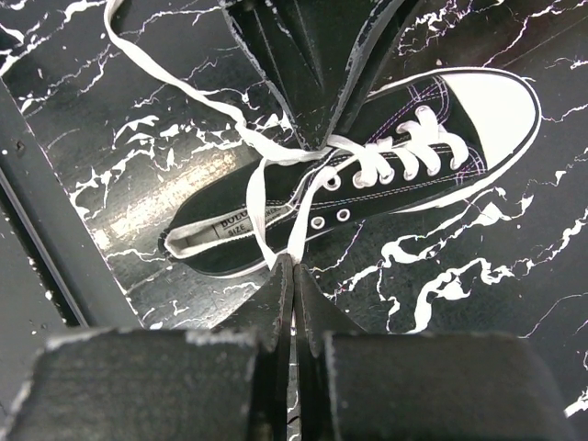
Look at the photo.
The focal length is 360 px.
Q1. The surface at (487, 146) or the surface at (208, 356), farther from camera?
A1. surface at (487, 146)

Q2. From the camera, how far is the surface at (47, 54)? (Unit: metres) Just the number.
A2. 0.269

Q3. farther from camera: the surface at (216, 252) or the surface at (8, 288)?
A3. surface at (8, 288)

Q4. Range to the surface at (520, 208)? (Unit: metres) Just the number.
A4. 0.262

